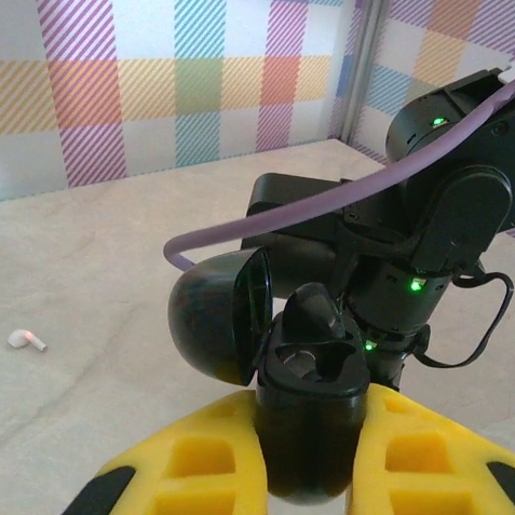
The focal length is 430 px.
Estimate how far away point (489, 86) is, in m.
0.209
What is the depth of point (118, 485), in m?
0.057
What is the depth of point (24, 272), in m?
0.453
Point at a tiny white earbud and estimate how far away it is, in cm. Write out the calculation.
Pixel: (19, 337)
Edge pixels: (9, 337), (41, 341)
Apparent size = sqrt((41 - 9)**2 + (341 - 337)**2) = 32 px
True size ~ 2.9 cm
Distance = focal length * true size / apparent size = 430 * 2.9 / 32 = 39.0 cm
